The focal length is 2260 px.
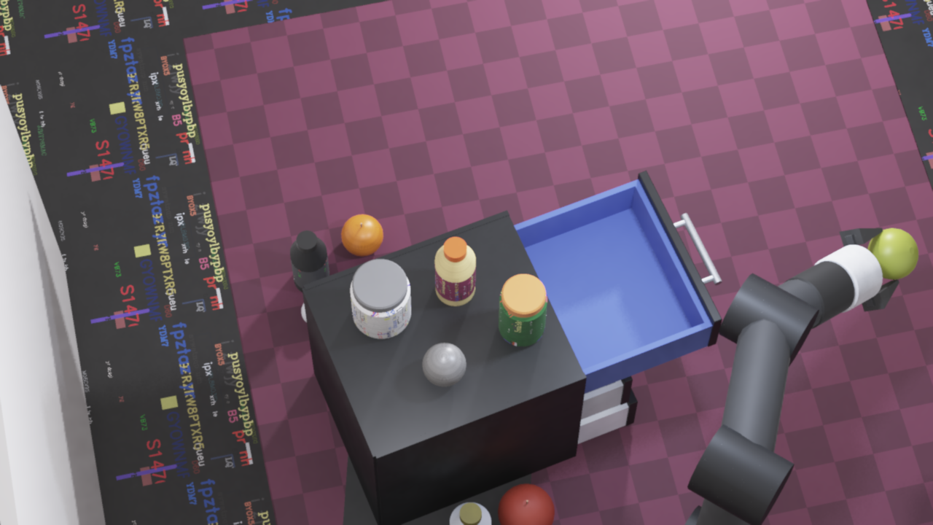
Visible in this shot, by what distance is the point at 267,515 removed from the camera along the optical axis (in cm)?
388.2

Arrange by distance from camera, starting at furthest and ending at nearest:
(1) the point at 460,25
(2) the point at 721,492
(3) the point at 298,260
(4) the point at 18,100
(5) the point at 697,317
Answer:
(4) the point at 18,100, (1) the point at 460,25, (3) the point at 298,260, (5) the point at 697,317, (2) the point at 721,492

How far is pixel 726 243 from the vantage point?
10.975ft

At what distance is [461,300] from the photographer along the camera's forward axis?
2969 mm

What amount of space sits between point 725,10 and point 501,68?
1.204 ft

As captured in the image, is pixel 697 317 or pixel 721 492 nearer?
pixel 721 492

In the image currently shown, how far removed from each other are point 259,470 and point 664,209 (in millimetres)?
1149

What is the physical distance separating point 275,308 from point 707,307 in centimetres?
67.1

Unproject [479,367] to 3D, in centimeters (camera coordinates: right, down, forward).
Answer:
(1.7, 13.7, 294.6)

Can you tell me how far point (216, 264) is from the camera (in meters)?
4.090

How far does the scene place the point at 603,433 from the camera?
320.2 cm

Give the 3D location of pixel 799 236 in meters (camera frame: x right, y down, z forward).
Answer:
(0.494, -0.038, 3.351)

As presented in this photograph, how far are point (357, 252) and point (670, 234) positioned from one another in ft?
1.659

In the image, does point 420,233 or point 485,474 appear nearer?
point 485,474

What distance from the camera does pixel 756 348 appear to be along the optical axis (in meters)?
2.861

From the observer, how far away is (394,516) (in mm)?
3112

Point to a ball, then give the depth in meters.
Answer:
(444, 364), 2.888 meters

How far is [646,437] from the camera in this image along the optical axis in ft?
10.534
